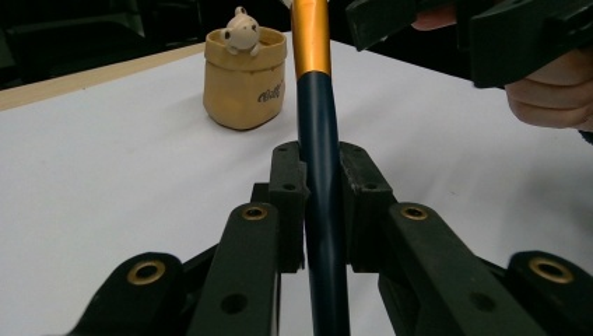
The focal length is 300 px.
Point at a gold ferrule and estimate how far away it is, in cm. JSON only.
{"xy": [313, 14], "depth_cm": 10.7}
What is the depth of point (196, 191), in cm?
23.0
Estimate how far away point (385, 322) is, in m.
0.164
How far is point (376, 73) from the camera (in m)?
0.449
